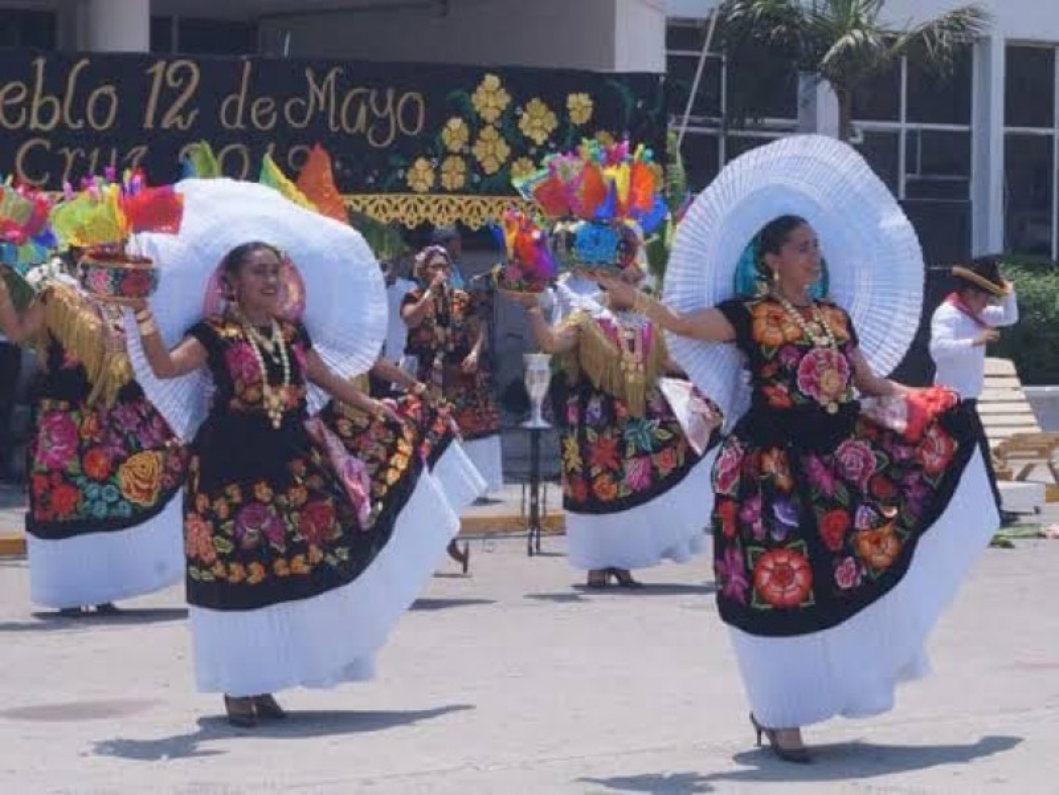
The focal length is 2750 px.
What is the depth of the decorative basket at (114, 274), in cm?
943.8
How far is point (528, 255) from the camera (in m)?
11.74
